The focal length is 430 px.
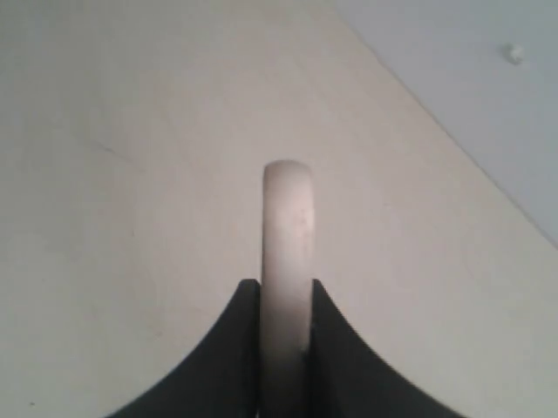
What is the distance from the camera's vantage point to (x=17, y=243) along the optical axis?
0.411 m

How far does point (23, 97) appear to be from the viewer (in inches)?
20.14

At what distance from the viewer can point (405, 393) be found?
0.068m

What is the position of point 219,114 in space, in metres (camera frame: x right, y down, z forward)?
(-0.069, -0.092, 0.507)

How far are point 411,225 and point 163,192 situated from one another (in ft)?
0.839

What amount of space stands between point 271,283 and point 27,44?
1.997 feet

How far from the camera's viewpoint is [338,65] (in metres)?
0.559

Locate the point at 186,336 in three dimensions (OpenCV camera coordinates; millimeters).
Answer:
(-78, 124, 370)

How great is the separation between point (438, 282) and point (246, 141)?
248mm

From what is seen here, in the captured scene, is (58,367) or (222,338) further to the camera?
(58,367)

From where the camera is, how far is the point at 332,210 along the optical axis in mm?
442

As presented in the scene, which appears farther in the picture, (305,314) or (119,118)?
(119,118)

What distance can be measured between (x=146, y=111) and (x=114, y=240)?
169 millimetres

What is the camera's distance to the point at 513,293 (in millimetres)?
402

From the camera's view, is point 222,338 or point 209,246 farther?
point 209,246

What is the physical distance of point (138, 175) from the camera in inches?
17.99

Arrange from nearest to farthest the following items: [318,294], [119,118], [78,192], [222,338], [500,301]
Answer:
1. [222,338]
2. [318,294]
3. [500,301]
4. [78,192]
5. [119,118]

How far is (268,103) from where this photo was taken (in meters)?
0.520

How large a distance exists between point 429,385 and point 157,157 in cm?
34.3

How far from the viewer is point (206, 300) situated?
387 millimetres

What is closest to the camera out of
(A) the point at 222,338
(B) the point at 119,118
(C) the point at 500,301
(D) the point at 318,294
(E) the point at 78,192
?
(A) the point at 222,338

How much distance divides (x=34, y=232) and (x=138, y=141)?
0.139 m

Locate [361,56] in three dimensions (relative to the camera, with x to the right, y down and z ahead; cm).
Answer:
(11.0, -18.0, 57.0)
